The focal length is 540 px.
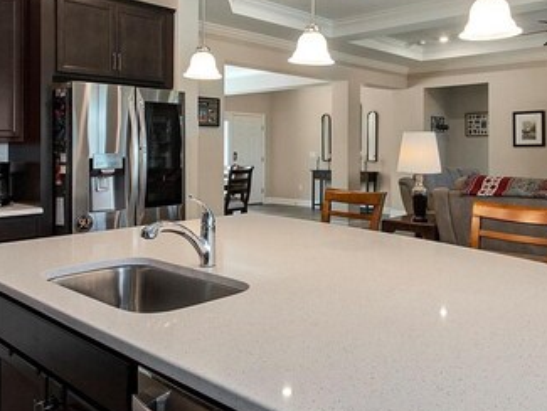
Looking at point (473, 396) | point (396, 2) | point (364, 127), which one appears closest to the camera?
point (473, 396)

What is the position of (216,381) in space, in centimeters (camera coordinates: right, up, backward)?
(-9, -30, -97)

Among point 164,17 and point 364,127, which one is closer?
point 164,17

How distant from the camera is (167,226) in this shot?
6.24ft

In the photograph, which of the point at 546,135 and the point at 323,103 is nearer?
the point at 546,135

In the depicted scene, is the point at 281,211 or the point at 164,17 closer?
the point at 164,17

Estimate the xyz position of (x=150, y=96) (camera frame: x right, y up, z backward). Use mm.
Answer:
(-844, 764, -3739)

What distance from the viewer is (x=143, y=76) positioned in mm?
4009

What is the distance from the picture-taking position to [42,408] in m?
1.53

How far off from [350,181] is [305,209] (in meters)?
2.93

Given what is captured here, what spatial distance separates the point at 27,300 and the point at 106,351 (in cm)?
38

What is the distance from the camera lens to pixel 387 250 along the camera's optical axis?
201 centimetres

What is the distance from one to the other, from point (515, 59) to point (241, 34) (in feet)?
13.9

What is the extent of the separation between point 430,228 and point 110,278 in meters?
2.91

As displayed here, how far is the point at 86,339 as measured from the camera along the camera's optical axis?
132 centimetres

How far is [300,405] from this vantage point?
2.85ft

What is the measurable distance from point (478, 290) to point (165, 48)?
3290 mm

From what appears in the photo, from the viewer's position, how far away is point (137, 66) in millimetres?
3947

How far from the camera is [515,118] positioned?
7563 millimetres

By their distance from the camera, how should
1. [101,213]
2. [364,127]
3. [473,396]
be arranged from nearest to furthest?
[473,396] < [101,213] < [364,127]

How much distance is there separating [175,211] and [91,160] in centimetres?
76

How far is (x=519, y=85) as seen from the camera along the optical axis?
24.6 ft

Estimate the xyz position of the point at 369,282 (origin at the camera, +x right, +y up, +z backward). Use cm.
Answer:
(28, -22, -158)
